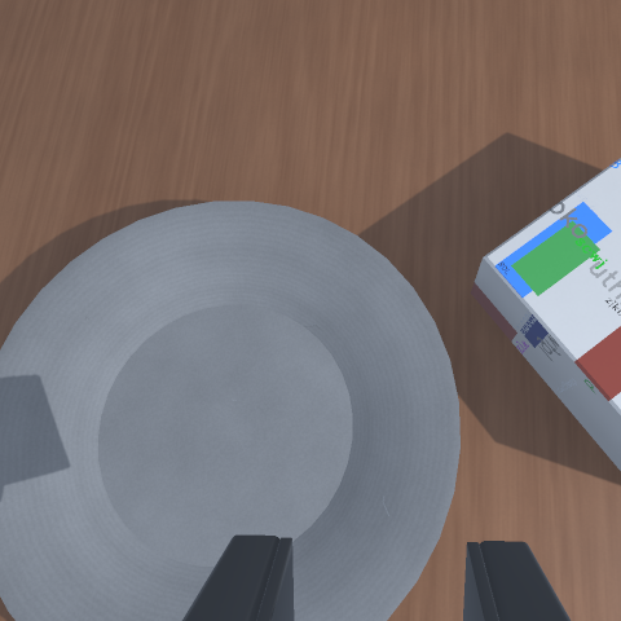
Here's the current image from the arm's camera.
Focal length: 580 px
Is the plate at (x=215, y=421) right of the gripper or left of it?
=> Left
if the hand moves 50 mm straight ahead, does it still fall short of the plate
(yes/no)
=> Yes
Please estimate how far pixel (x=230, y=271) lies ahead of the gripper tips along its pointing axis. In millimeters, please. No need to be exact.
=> Approx. 116 mm
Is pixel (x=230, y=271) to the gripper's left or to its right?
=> Left
